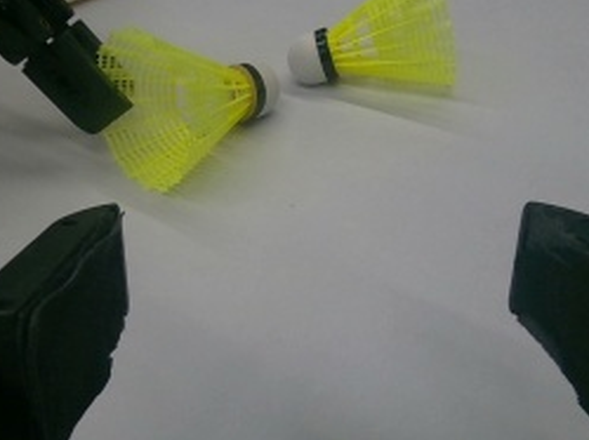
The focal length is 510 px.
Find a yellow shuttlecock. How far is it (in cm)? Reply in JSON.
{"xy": [194, 95], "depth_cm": 21.6}
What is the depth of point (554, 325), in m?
0.084
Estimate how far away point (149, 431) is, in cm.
13.5
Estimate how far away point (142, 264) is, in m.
0.181
